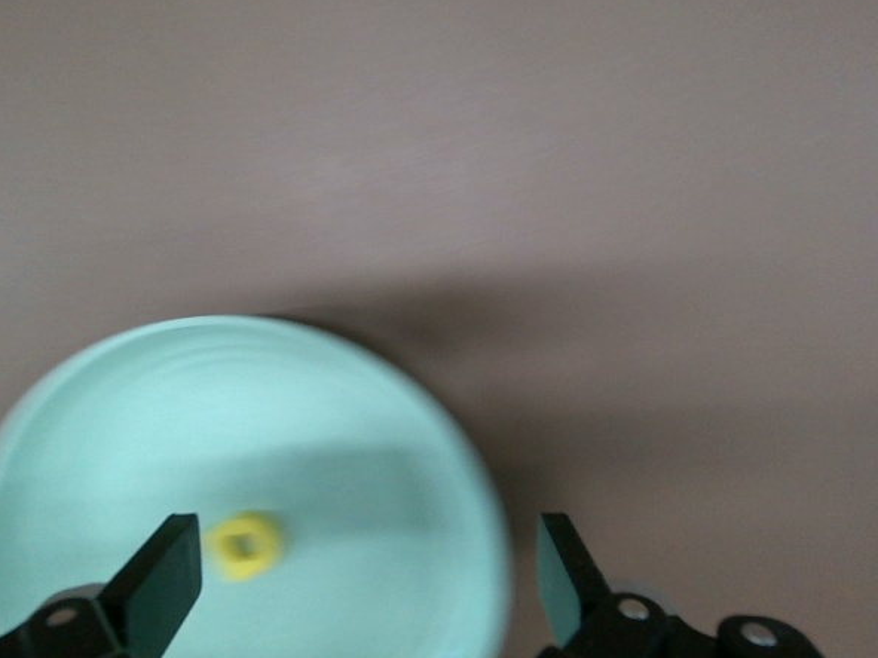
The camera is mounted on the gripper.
Find: distance between gripper tips and the green plate located at column 107, row 435.

0.121 m

